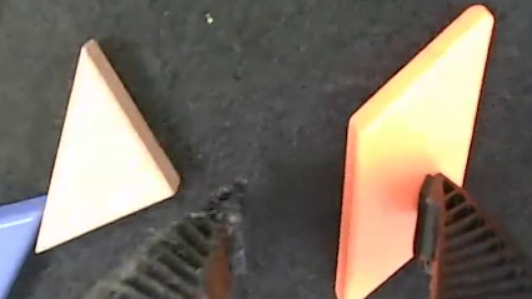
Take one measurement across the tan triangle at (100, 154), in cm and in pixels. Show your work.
Actual size ≈ 2.5 cm
Endpoints: (57, 145), (178, 172)
Apparent size = √((178 - 57)² + (172 - 145)²) = 124 px
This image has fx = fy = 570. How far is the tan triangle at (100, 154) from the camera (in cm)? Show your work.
Depth = focal length × actual size / apparent size = 570 × 2.5 / 124 = 11.5 cm
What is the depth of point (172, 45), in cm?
11.9
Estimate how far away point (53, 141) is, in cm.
12.6
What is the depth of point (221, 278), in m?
0.106
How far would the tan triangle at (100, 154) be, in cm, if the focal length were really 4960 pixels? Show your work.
Depth = focal length × actual size / apparent size = 4960 × 2.5 / 124 = 100.0 cm
